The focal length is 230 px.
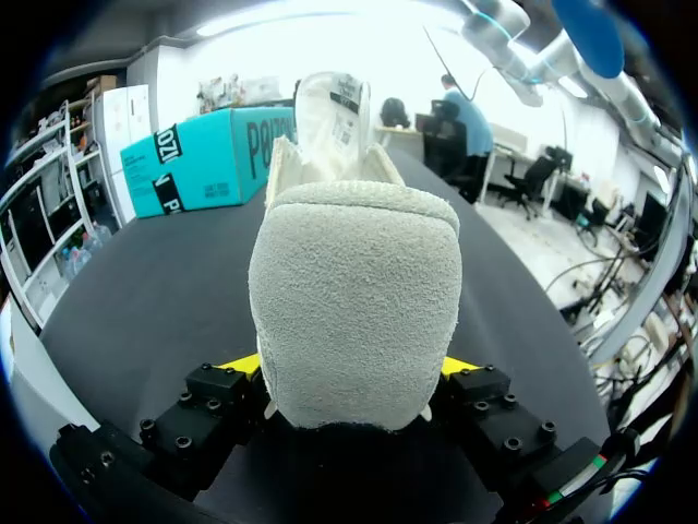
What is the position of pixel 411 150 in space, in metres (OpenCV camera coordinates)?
(0.791, -1.543, 2.648)

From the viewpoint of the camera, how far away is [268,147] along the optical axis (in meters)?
0.407

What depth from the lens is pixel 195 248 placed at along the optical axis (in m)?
0.235

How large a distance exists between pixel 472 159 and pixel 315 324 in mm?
2297

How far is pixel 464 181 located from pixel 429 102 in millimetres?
1528

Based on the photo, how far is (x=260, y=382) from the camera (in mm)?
82

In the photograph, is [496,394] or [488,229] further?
[488,229]

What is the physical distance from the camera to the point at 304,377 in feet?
0.198

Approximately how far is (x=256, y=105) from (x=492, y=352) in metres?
3.039

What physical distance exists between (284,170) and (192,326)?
0.139 m

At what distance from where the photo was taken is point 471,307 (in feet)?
0.572

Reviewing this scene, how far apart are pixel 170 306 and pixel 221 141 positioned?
9.60 inches

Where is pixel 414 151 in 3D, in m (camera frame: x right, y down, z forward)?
(0.832, -1.526, 2.641)

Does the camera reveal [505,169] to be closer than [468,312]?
No

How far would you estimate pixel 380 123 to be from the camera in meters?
2.560

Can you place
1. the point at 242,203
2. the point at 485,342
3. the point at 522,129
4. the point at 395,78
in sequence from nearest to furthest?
the point at 485,342 < the point at 242,203 < the point at 395,78 < the point at 522,129

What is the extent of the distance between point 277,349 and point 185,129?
0.375 m

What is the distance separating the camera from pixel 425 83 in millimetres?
2209

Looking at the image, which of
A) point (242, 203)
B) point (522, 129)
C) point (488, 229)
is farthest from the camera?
point (522, 129)

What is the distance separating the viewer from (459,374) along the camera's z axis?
0.074m

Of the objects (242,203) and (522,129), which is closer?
(242,203)

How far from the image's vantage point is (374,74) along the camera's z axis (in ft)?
7.110

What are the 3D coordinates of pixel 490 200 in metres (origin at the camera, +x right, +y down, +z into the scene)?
(1.976, -0.969, 2.741)
